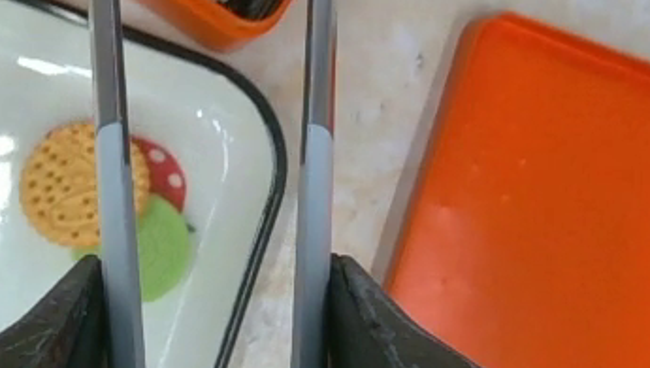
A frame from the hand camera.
From the lens, the surface at 27,68 is about 12 inches away.
From the camera's viewpoint, the farther of the surface at 347,331 and the surface at 276,189 is the surface at 276,189.
The additional distance from the camera to the surface at 42,168, beyond the surface at 332,329, is 7 inches.
